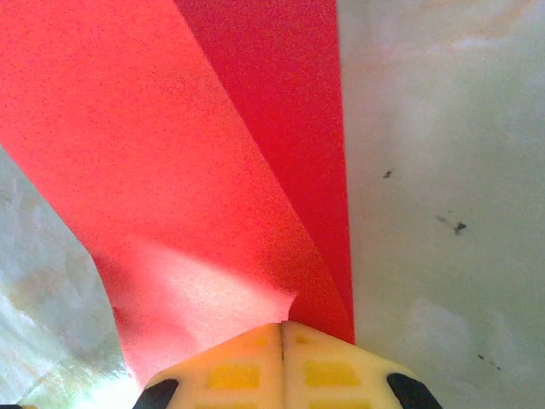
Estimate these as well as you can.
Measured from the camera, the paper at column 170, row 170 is 9.8 cm away.
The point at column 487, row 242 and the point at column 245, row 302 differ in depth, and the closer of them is the point at column 487, row 242.
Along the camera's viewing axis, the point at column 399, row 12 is 6.1 cm out.
